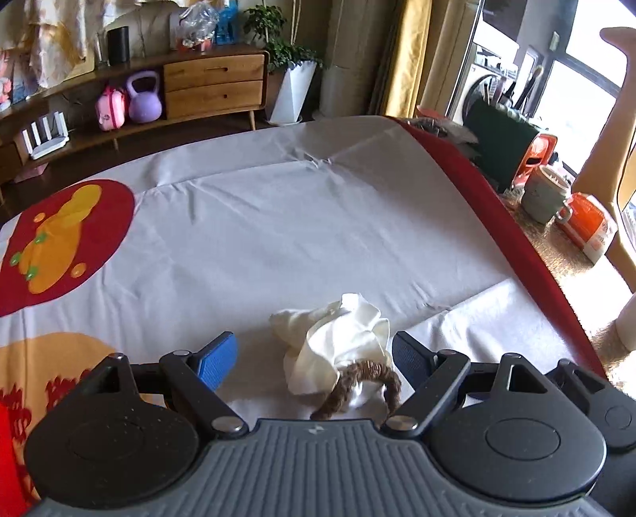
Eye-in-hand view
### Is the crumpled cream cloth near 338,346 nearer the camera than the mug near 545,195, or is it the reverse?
crumpled cream cloth

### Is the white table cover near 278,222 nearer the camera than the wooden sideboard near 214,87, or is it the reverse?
white table cover

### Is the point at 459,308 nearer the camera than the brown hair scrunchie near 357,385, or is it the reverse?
brown hair scrunchie near 357,385

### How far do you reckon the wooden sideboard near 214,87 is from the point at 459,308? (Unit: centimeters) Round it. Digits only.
145

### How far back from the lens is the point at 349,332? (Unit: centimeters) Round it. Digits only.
19

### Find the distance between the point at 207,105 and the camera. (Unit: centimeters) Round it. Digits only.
126

